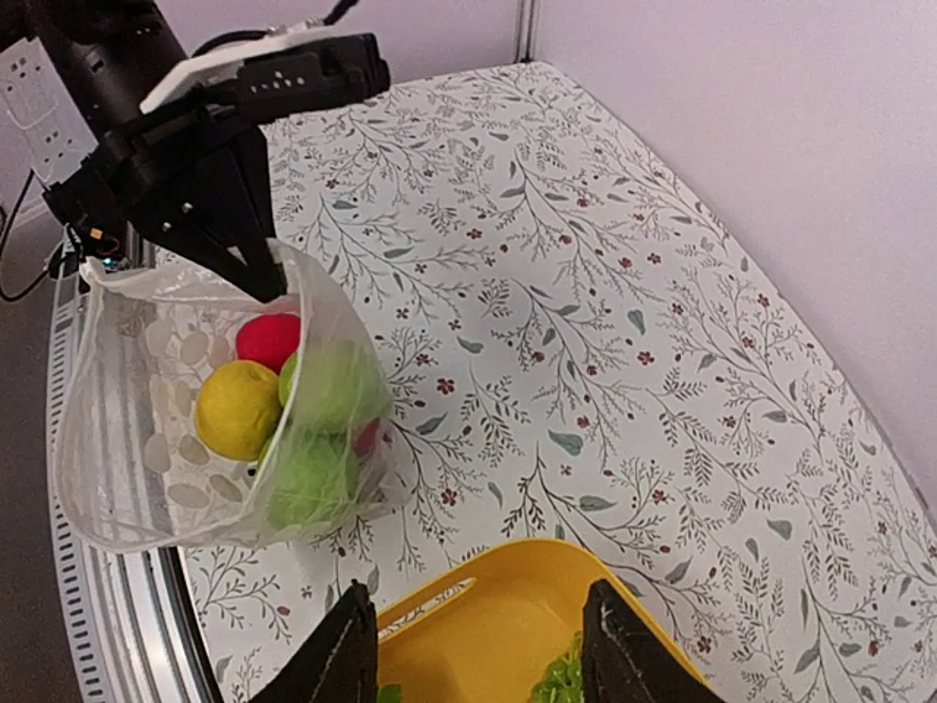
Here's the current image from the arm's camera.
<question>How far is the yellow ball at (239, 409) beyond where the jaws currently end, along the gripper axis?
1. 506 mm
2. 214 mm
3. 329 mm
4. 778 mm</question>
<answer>2. 214 mm</answer>
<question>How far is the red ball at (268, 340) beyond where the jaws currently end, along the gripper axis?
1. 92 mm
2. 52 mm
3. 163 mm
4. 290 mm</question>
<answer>4. 290 mm</answer>
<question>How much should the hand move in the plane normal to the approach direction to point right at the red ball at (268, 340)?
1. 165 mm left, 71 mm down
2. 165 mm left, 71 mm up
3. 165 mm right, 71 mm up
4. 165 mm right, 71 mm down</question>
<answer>1. 165 mm left, 71 mm down</answer>
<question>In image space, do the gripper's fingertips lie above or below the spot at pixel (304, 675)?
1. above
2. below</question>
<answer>1. above</answer>
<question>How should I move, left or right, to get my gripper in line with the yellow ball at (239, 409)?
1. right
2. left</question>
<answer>2. left</answer>
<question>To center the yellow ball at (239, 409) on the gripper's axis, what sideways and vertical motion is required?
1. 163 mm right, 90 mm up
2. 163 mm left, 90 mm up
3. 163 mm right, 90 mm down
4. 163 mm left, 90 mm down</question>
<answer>4. 163 mm left, 90 mm down</answer>
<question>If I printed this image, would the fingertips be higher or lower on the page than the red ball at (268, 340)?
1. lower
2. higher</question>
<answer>1. lower</answer>
